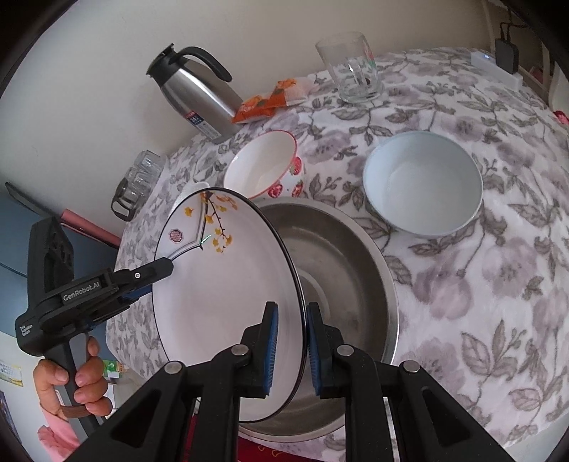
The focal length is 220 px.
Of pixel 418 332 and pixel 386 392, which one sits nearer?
pixel 386 392

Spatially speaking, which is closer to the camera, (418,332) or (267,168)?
(418,332)

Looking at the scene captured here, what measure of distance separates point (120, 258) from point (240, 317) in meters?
0.728

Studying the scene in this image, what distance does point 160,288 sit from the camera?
19.4 centimetres

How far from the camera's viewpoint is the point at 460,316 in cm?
14.7

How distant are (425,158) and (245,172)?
244mm

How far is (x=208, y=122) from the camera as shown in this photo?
0.400 meters

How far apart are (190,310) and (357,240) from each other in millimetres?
165

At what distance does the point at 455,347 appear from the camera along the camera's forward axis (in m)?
0.140

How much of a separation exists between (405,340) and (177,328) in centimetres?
22.0

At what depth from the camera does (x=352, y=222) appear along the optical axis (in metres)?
0.172

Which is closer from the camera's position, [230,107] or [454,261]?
[454,261]

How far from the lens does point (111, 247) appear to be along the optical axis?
4.129ft

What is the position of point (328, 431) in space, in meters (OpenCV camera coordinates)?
(0.031, 0.138, 0.123)

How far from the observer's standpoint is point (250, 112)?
387mm

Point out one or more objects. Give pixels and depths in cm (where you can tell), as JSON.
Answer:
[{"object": "plate", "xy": [228, 284], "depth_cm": 17.1}, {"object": "flask", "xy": [199, 96], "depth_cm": 34.7}, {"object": "metal basin", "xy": [338, 256]}, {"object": "table", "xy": [498, 284]}]

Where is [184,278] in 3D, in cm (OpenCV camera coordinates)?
(-10.1, 2.7, 19.5)

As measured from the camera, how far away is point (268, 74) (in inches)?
16.42
